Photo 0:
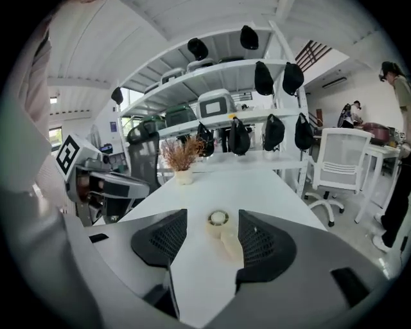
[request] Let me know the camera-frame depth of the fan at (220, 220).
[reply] 0.203 metres
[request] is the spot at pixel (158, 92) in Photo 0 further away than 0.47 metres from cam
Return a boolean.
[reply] true
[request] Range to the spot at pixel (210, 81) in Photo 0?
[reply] 0.781 metres
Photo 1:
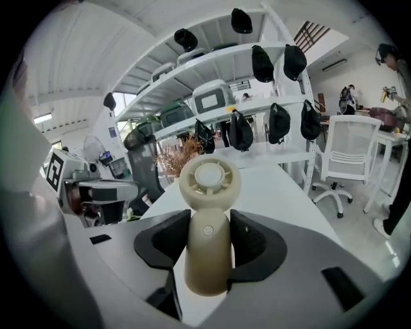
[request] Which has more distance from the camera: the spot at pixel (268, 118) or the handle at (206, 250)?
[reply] the spot at pixel (268, 118)
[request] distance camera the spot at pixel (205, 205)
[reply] 0.092 metres
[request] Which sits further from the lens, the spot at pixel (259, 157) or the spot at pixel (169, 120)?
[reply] the spot at pixel (169, 120)
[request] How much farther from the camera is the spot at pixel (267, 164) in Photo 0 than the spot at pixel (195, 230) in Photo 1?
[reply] 0.624 metres
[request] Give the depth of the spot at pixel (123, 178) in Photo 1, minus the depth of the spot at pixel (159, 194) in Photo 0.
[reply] 2.472 metres
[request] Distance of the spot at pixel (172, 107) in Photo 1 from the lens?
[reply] 0.787 metres
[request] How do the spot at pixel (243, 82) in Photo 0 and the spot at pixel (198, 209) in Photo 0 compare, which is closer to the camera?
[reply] the spot at pixel (198, 209) in Photo 0
